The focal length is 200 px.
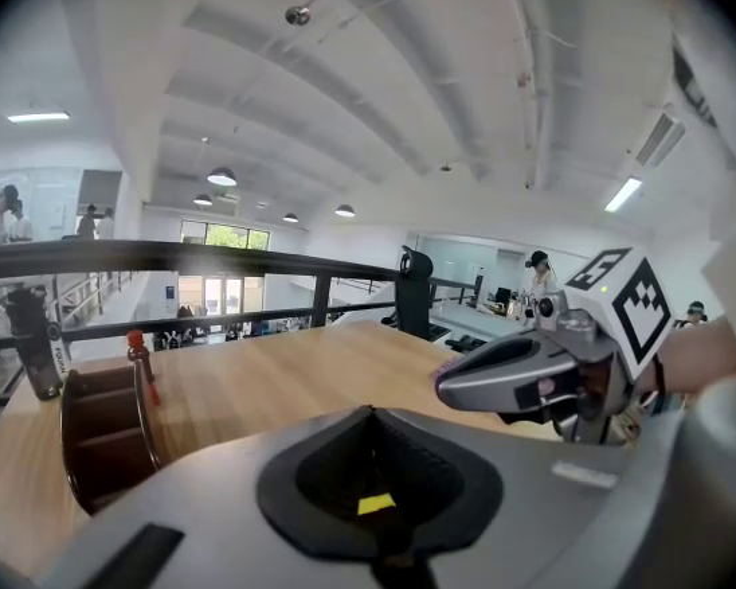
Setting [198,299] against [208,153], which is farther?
[198,299]

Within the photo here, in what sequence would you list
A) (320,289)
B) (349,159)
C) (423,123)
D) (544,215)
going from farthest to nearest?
(349,159)
(544,215)
(423,123)
(320,289)

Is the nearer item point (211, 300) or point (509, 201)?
point (509, 201)

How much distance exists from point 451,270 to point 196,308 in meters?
8.513

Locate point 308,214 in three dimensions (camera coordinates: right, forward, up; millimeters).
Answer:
(-2352, 7635, 3193)

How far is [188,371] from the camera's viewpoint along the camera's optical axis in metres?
0.332

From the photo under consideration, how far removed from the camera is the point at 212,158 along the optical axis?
4049mm

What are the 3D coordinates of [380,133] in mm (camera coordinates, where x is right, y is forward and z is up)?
(265, 3538, 3253)

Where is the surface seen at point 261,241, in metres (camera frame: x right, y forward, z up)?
(-3.756, 6.604, 1.912)

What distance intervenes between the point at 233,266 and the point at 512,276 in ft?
17.822

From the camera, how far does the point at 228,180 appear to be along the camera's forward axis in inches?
114.40

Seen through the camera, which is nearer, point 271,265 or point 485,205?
point 271,265

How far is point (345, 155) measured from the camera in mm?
4704

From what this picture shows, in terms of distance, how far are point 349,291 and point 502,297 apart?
4354mm

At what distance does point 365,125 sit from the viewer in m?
3.259

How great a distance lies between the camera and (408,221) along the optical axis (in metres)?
5.400

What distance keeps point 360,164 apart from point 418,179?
163.2 centimetres

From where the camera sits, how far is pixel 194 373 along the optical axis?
33.6 centimetres

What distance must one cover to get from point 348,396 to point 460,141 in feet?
14.173

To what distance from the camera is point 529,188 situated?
3.624m

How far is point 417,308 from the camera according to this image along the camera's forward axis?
1.119 m

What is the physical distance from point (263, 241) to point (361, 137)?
186.56 inches

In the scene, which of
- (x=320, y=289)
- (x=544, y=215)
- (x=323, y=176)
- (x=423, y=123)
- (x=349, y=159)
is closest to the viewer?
(x=320, y=289)
